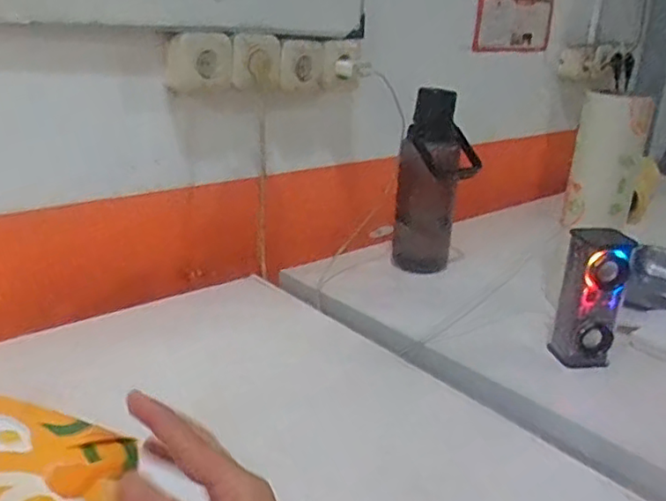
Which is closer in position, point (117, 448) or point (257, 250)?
point (117, 448)

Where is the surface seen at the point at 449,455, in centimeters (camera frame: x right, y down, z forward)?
(11.0, 19.3, 58.9)

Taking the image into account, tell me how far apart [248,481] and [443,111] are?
27.14 inches

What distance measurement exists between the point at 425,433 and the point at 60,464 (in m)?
0.383

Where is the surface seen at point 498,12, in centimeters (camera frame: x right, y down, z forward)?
(32.1, -46.1, 121.2)

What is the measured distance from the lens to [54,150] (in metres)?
0.778

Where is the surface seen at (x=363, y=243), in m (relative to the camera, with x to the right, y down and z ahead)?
(0.050, -0.012, 1.036)

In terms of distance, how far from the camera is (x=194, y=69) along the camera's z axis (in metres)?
0.818

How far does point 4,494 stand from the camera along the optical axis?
28.7 cm

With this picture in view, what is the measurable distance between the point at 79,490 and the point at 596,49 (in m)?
1.299

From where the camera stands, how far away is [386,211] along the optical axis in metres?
0.997

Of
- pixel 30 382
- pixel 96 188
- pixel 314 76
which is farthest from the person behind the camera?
pixel 314 76

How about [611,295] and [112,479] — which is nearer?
[112,479]

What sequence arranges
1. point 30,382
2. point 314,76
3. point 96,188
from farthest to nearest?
point 314,76
point 96,188
point 30,382

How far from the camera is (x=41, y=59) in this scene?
2.383ft

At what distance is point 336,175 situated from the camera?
0.982m

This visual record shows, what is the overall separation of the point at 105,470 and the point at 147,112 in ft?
1.951

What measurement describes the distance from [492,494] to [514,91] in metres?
1.022

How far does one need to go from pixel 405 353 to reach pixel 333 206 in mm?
302

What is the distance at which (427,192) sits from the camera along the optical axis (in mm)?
929

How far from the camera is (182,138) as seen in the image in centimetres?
86.2

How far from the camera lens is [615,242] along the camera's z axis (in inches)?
27.95
